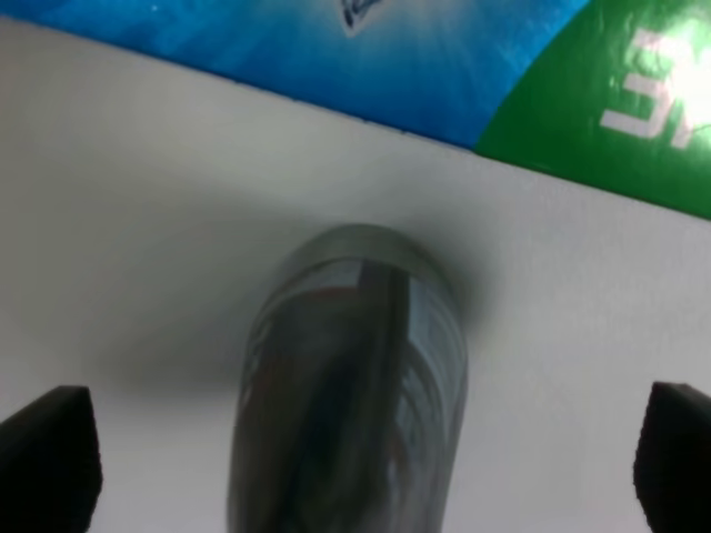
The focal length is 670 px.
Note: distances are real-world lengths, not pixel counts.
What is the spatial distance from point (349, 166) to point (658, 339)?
0.088m

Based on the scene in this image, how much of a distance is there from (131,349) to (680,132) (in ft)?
0.453

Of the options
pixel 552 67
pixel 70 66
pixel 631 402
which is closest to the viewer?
pixel 552 67

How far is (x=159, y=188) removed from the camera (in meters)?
0.163

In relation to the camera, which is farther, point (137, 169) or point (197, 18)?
point (137, 169)

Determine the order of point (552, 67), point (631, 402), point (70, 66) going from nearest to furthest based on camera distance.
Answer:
point (552, 67)
point (70, 66)
point (631, 402)

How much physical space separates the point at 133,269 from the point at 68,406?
0.069 m

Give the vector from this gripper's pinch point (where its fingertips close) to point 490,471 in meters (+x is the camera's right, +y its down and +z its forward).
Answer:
(0.034, 0.026, 0.067)

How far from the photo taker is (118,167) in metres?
0.162

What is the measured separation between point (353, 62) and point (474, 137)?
0.023 metres

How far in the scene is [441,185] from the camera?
15.9 centimetres

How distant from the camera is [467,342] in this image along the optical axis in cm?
17.1

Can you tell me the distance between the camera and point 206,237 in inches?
6.57

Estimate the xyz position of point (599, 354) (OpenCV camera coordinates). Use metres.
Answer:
(0.061, 0.022, 0.173)

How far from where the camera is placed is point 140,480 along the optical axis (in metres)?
0.194

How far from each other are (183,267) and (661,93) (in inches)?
4.49

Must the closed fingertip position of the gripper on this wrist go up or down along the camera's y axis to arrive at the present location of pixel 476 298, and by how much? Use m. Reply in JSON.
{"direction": "up", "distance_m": 0.022}

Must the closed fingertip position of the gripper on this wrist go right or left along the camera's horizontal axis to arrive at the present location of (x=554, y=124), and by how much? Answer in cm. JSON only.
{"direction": "right", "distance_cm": 3.0}

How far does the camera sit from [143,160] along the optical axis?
16.1cm

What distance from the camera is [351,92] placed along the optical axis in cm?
11.2

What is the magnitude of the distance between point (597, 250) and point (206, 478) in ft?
0.402

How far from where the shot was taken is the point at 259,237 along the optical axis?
166mm

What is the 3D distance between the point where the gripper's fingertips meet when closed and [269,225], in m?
0.065

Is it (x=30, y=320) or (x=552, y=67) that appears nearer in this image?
(x=552, y=67)

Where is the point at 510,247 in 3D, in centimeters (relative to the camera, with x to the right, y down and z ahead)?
(3.7, -0.5, 16.4)

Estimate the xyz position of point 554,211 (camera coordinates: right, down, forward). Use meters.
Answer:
(0.046, -0.013, 0.160)

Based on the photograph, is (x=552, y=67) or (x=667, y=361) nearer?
(x=552, y=67)
